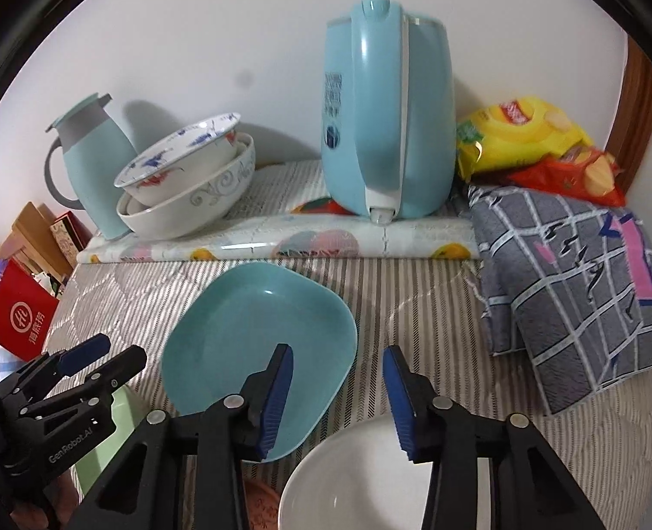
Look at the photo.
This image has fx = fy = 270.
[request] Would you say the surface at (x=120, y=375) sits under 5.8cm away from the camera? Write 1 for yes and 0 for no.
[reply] 0
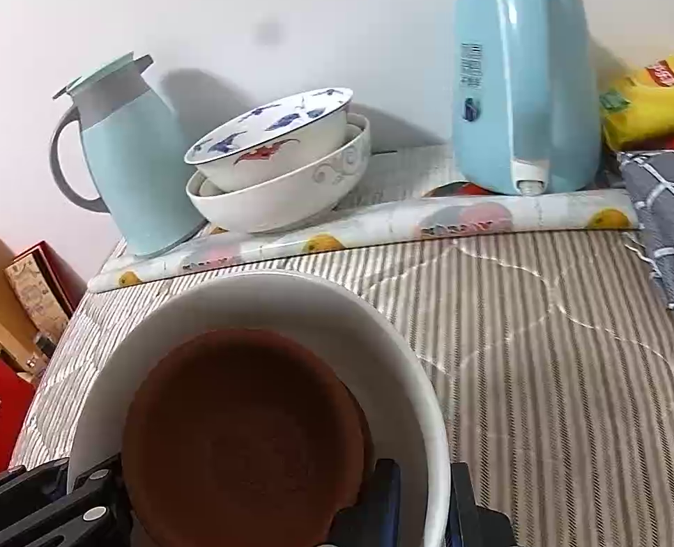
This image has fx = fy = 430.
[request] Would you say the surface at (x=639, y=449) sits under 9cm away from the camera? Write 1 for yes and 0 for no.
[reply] 0
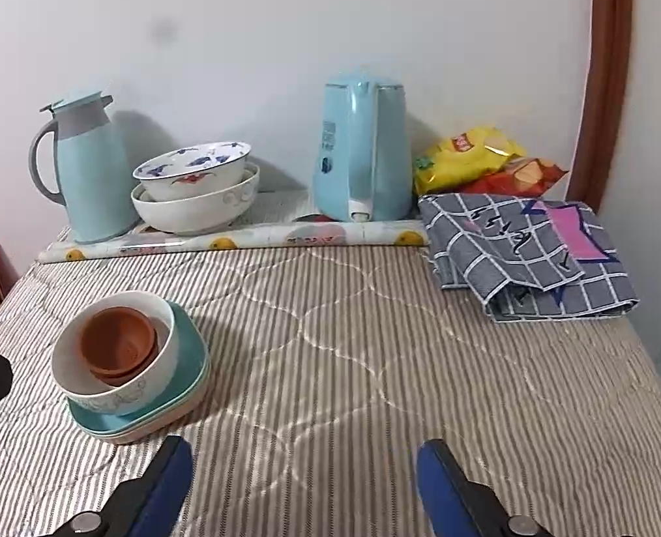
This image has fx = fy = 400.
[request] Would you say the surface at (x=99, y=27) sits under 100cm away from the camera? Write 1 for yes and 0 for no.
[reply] 1
